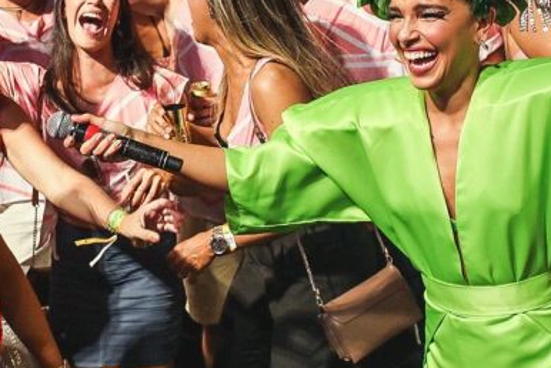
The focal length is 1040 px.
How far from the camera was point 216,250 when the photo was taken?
10.4 ft

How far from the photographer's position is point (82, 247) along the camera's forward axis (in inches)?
144

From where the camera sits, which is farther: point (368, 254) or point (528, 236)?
point (368, 254)

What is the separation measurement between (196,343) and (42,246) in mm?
1440

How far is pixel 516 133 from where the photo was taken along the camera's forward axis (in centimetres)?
235

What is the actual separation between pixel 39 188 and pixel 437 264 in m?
1.54

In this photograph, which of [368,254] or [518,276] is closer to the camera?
[518,276]

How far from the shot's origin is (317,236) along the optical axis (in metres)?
3.30

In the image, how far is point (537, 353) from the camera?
2.41m

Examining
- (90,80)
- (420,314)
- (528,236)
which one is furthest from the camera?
(90,80)

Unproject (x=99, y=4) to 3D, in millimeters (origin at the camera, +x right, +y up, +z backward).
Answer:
(-661, 672, -3850)

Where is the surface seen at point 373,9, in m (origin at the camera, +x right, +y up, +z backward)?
(0.25, 0.45, -2.68)

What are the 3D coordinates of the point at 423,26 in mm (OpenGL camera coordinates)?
(339, 363, -2398)

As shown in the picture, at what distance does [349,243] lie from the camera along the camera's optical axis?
3.35 metres

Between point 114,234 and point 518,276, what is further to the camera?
point 114,234

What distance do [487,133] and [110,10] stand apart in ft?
6.42

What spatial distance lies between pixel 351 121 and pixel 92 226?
1269 millimetres

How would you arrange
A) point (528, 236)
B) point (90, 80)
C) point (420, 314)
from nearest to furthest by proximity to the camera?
1. point (528, 236)
2. point (420, 314)
3. point (90, 80)

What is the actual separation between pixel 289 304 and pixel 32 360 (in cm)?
84

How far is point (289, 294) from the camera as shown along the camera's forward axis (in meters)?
3.37

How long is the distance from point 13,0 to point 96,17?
3.73 feet

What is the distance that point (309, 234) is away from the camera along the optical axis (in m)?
3.30

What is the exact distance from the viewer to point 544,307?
242 centimetres
